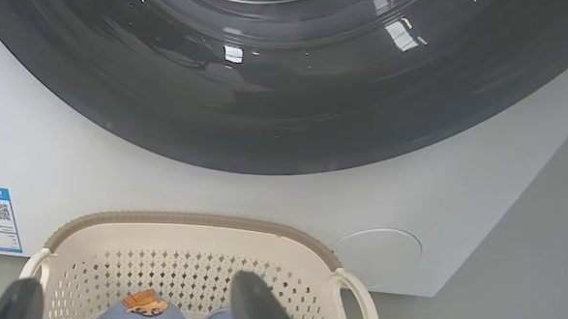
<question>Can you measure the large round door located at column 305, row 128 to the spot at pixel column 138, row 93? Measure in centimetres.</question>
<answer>13.3 cm or so.</answer>
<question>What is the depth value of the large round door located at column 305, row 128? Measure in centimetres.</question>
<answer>The camera is 40.2 cm from the large round door located at column 305, row 128.</answer>
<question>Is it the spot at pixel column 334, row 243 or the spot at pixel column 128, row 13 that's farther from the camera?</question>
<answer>the spot at pixel column 334, row 243</answer>
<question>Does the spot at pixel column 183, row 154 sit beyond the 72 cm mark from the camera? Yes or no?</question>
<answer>No</answer>
